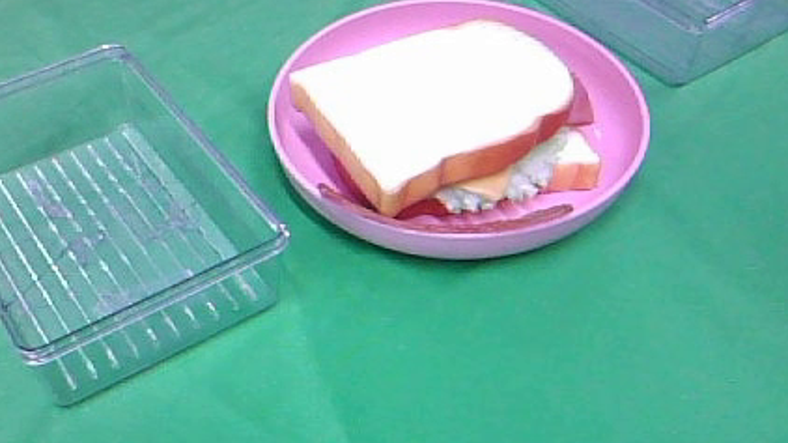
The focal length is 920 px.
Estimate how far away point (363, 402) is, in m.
0.427
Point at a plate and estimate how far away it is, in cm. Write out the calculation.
Pixel: (542, 219)
Endpoints: (269, 128), (648, 128)
Size in pixels = 648 - 269 = 379 px
Real size ≈ 20.6 cm
Depth = focal length · real size / size in pixels = 920 · 20.6 / 379 = 50.0 cm
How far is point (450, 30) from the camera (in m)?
0.529
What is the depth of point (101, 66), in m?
0.529
